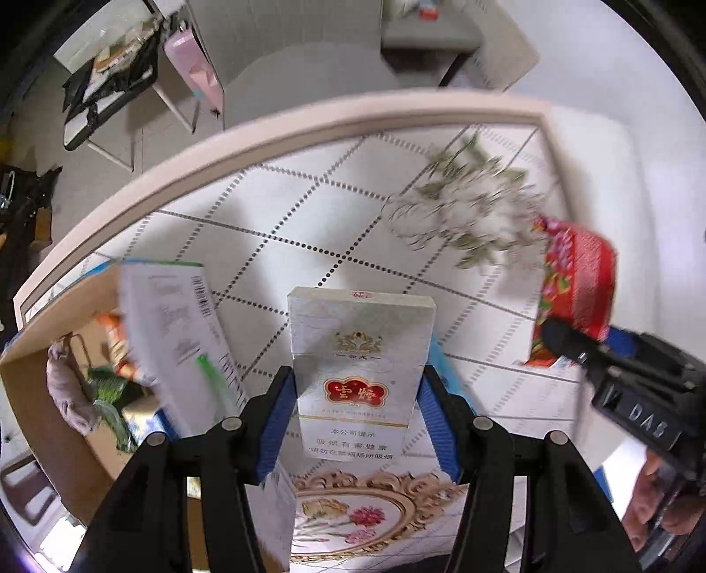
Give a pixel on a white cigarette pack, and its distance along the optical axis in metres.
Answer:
(359, 352), 0.104 metres

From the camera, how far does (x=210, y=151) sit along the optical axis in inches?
7.28

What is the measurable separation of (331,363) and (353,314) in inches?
0.94

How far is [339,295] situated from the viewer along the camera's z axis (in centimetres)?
10.1

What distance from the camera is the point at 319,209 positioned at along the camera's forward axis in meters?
0.203

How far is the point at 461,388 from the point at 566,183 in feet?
0.876

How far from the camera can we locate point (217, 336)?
193 mm

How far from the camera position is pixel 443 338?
0.744ft

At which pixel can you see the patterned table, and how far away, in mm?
[309,211], 202 mm

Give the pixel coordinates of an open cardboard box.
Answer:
(26, 366)

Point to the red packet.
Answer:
(578, 291)

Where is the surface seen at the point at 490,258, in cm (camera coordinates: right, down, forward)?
(12.4, -3.8, 22.3)

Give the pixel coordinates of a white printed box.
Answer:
(176, 335)

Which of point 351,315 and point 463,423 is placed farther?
point 351,315

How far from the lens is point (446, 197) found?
0.697ft

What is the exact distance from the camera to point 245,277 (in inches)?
7.98

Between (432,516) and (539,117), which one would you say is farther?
(432,516)

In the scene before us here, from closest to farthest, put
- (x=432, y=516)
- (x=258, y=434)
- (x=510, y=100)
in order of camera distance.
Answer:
(x=258, y=434)
(x=510, y=100)
(x=432, y=516)

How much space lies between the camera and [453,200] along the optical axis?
0.700 ft

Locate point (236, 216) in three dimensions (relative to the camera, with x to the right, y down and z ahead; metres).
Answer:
(-0.095, -0.067, 0.196)

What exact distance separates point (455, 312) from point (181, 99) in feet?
4.356

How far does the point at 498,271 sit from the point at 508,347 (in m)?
0.077
